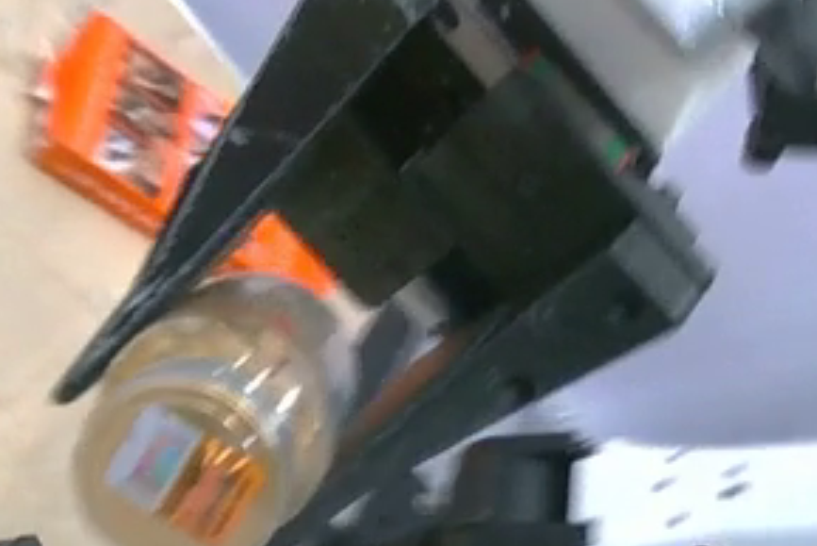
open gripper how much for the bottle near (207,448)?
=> 0.048 meters
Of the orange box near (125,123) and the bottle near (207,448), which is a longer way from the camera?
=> the orange box
